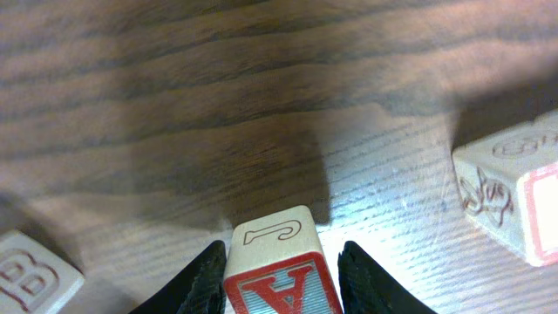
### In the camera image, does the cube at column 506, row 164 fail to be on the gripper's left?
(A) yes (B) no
A

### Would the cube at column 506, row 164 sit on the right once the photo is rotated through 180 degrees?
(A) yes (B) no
B

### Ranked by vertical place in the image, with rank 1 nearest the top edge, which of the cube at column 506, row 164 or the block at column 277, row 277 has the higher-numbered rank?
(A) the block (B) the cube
A

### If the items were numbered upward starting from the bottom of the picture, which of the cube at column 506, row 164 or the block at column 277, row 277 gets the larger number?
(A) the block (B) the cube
B

